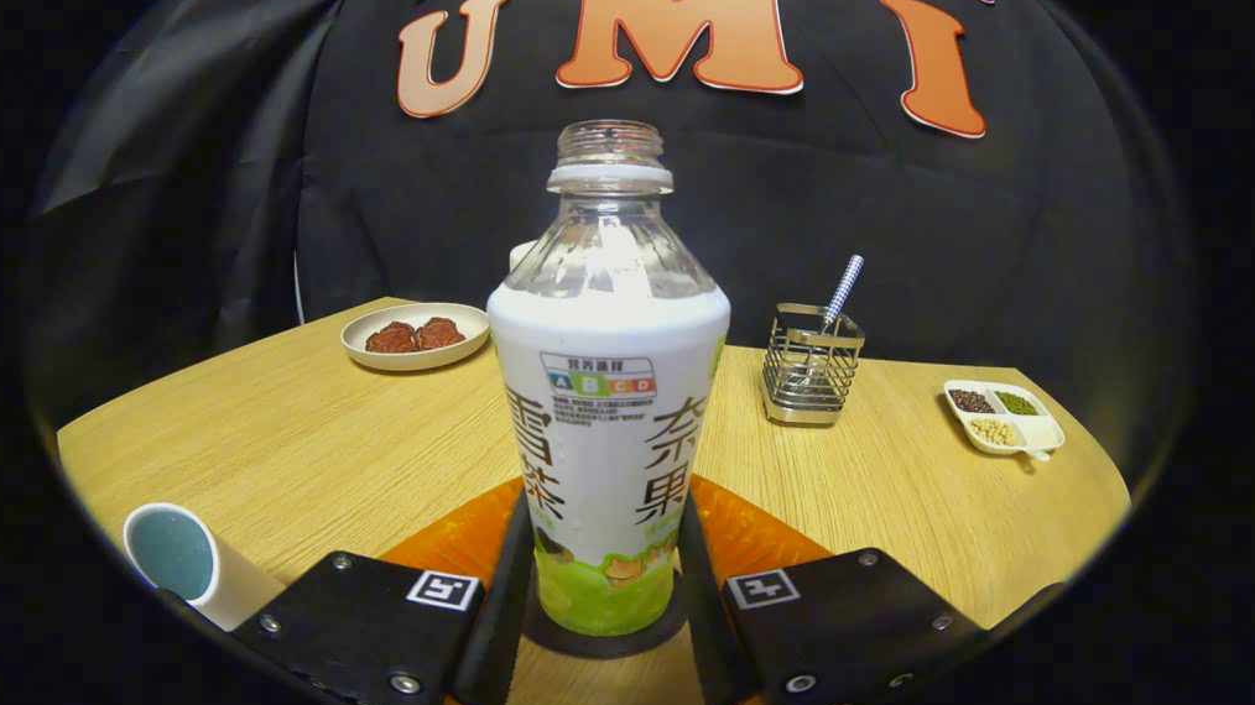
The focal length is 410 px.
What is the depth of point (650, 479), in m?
0.090
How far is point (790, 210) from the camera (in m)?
0.450
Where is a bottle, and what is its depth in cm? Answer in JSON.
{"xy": [605, 307], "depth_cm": 7.6}
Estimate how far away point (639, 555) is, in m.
0.099
